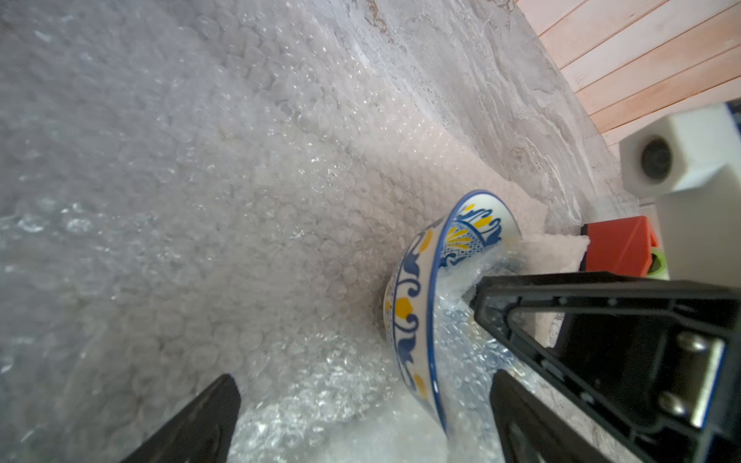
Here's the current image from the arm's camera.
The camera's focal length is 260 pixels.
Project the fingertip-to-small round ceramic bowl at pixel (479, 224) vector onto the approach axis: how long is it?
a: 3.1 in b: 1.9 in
a
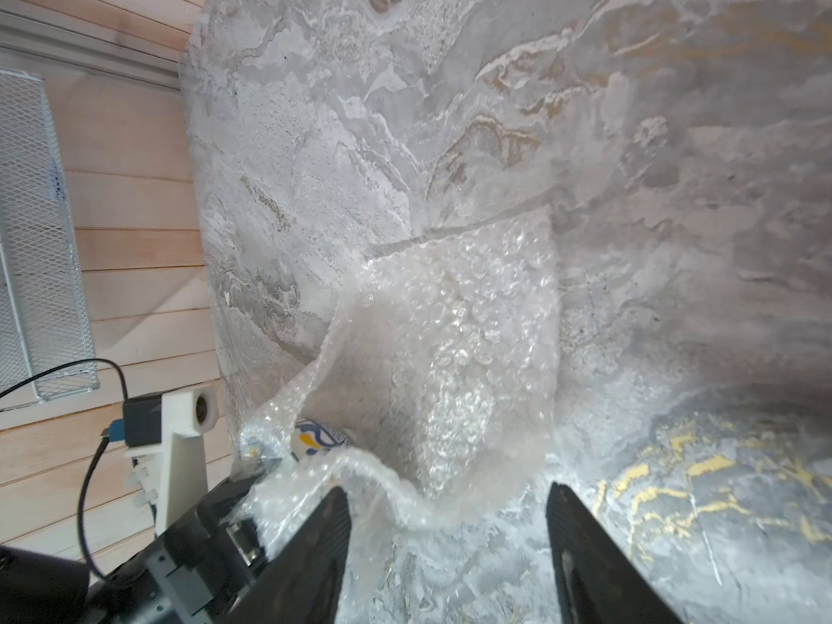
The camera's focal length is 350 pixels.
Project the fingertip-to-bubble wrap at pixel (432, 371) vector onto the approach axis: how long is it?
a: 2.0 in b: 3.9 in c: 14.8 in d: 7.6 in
b
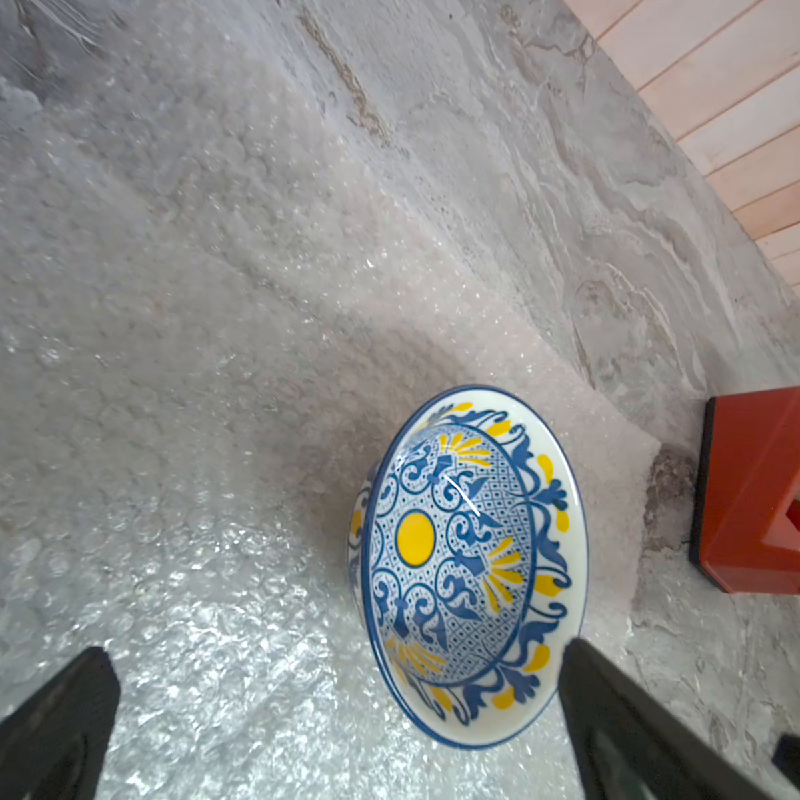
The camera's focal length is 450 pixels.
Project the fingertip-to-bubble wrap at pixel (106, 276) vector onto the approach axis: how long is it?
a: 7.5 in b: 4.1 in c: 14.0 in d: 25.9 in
b
